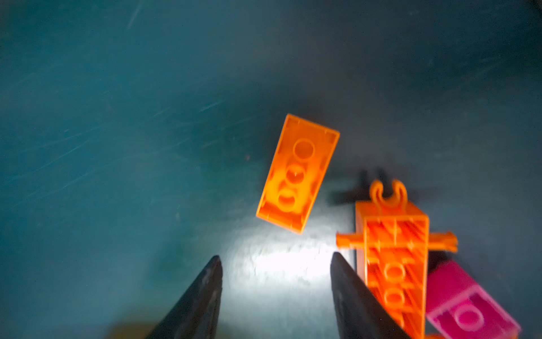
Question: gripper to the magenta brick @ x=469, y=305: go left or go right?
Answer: Right.

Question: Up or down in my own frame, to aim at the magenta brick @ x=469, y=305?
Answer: Down.

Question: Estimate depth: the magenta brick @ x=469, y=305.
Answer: 10.6 centimetres.

